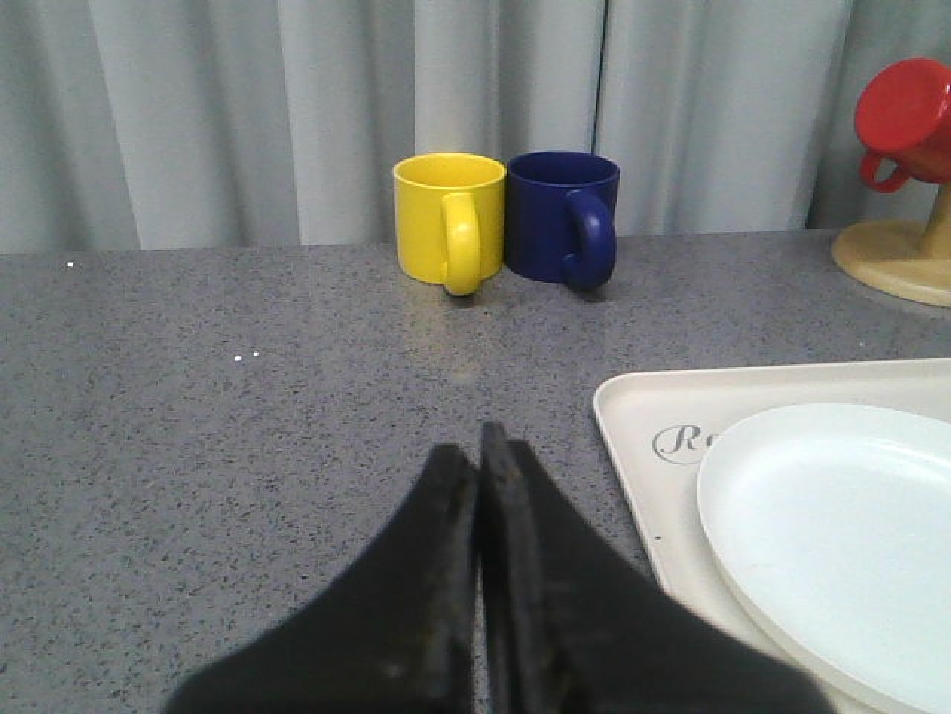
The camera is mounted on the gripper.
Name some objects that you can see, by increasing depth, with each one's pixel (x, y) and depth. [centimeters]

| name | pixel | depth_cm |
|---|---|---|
| white plate | [829, 525] | 34.8 |
| beige tray | [656, 427] | 41.5 |
| red mug | [904, 113] | 49.2 |
| yellow mug | [449, 207] | 52.8 |
| dark blue mug | [560, 206] | 54.2 |
| wooden mug holder | [908, 259] | 59.0 |

